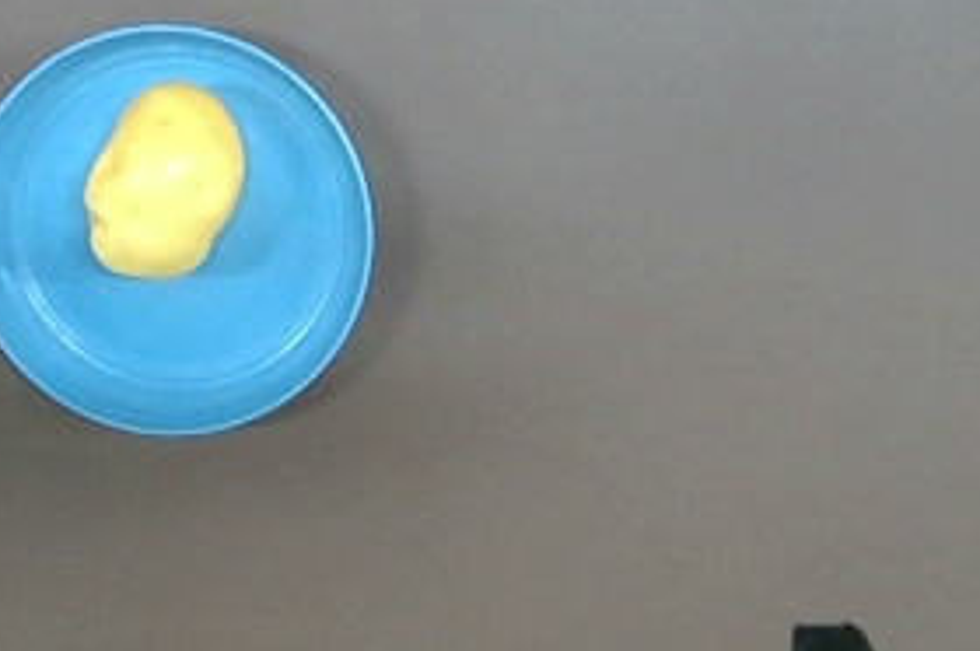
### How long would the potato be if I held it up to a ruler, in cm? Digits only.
9.3

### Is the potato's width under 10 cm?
Yes

